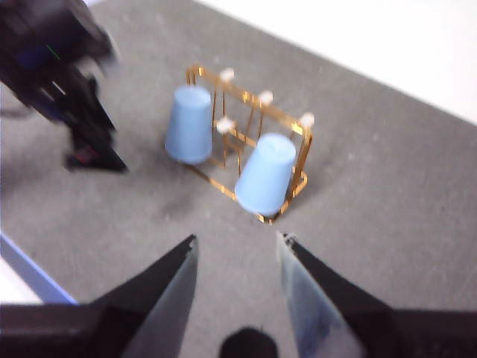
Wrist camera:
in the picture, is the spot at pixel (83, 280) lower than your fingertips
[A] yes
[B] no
[A] yes
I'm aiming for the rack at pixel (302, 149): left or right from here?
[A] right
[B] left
[A] right
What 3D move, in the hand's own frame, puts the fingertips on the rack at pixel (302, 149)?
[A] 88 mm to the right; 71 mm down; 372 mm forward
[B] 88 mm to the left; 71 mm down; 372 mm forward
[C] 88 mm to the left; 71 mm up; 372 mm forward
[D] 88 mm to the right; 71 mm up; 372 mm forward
[A] 88 mm to the right; 71 mm down; 372 mm forward
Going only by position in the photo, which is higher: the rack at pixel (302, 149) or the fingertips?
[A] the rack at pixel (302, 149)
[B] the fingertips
[A] the rack at pixel (302, 149)
